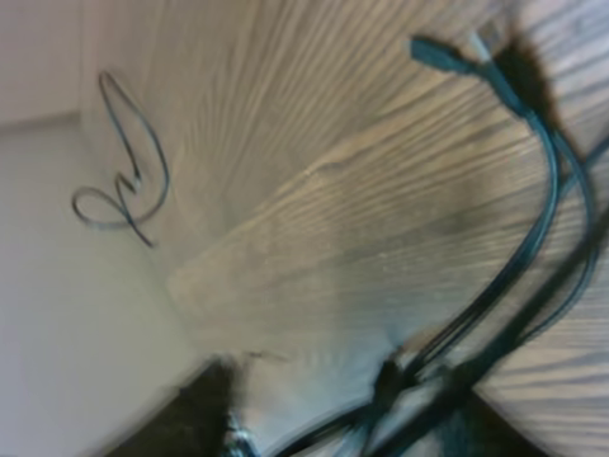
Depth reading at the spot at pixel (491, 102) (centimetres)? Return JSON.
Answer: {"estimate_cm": 18.8}
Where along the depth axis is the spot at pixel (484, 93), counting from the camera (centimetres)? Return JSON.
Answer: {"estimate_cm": 19.0}
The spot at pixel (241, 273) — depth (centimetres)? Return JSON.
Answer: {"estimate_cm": 52.3}
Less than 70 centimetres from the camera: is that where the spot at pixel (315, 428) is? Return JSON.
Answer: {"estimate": true}
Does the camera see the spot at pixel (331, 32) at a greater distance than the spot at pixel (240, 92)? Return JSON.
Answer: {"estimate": false}
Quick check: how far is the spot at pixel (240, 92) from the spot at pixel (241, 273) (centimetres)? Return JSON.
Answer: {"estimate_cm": 24.1}
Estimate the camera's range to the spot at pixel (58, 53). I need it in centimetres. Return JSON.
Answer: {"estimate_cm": 67.3}
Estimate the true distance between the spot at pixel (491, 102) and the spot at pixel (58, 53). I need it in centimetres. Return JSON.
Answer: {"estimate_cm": 71.0}
